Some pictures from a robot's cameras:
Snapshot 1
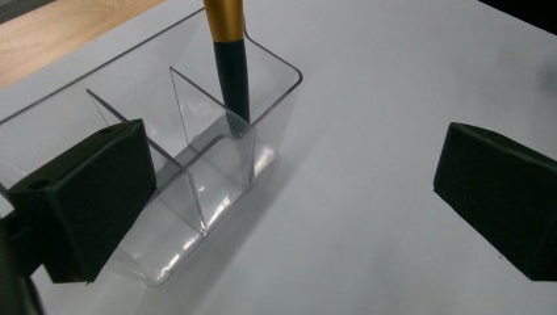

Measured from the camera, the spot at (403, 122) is 263 millimeters away.
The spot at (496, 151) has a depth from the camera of 70 millimeters.
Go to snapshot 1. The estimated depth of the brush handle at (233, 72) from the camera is 156 millimeters.
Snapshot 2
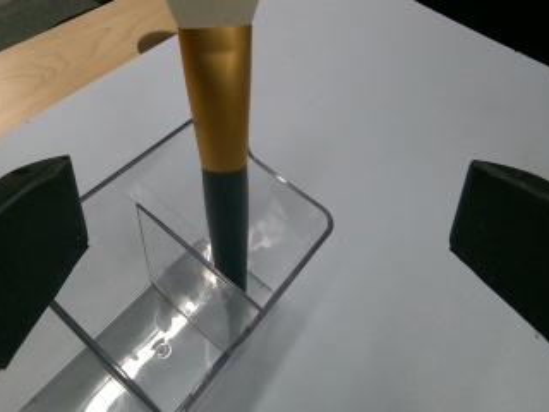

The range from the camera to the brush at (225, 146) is 122 millimeters.
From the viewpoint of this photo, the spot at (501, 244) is 79 millimeters away.
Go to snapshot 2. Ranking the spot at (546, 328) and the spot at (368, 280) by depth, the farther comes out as the spot at (368, 280).
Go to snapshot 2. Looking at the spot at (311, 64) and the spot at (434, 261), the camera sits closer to the spot at (434, 261).
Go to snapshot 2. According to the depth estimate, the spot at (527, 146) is 323 millimeters from the camera.
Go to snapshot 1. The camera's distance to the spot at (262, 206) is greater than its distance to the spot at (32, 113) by 100 millimeters.
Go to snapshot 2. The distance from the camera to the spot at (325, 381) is 189 millimeters.
